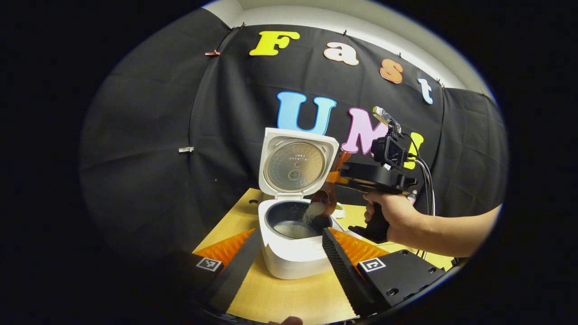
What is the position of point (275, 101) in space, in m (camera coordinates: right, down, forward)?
(-0.077, -0.398, 0.725)

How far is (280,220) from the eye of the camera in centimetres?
48.1

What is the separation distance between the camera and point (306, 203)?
1.628 feet

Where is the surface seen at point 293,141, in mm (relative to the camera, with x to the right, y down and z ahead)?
(10, -74, 406)

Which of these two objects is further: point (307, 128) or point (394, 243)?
point (307, 128)

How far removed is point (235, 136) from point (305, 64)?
0.642 m

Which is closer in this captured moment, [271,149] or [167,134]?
[271,149]

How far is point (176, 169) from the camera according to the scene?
0.656 meters

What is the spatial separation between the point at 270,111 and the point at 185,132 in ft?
1.730

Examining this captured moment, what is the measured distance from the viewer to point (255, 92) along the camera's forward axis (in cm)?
70.8

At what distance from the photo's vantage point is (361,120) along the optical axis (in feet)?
2.425

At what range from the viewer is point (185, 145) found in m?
0.696

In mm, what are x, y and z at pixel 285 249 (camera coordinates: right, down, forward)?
(-9, 187, 238)

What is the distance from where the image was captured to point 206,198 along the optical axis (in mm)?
866

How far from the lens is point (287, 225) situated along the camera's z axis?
486 millimetres

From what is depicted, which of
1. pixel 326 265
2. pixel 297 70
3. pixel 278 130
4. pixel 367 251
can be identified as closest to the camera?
pixel 367 251

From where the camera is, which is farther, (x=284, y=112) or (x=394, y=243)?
(x=284, y=112)

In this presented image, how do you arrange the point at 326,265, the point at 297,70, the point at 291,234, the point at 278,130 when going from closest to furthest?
1. the point at 326,265
2. the point at 278,130
3. the point at 291,234
4. the point at 297,70

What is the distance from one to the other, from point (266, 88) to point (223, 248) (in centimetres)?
83.5

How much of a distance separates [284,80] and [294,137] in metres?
0.537

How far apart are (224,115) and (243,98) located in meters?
0.155

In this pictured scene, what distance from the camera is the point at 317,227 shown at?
454 millimetres

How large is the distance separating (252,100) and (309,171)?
1.868 feet
